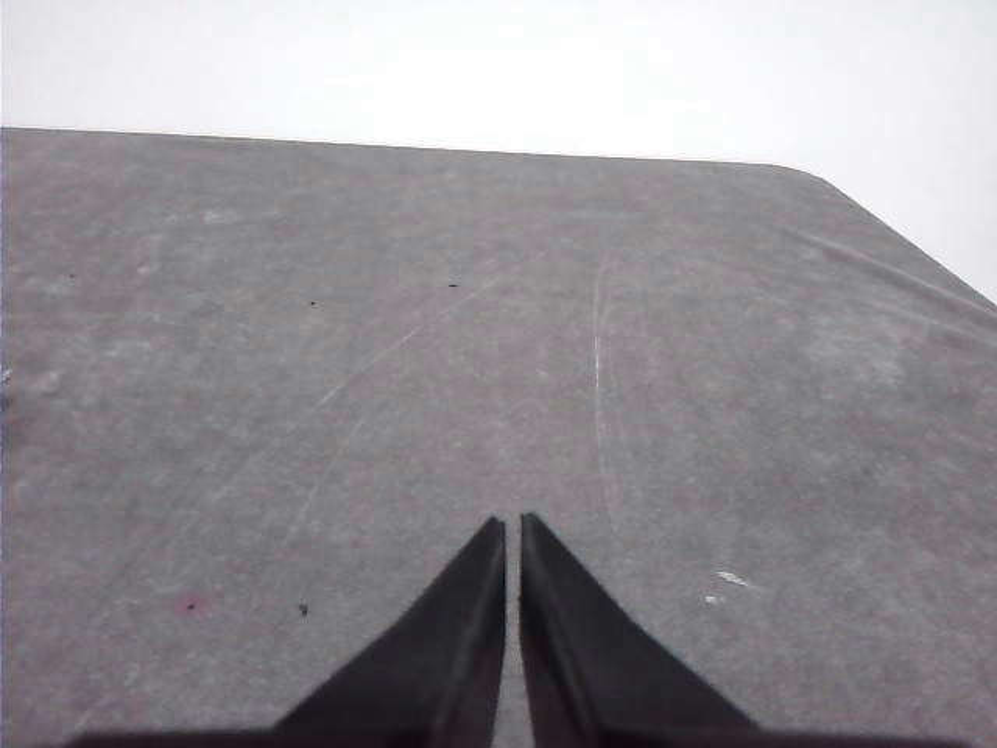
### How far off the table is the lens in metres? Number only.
0.208

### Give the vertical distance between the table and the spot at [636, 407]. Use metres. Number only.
0.000

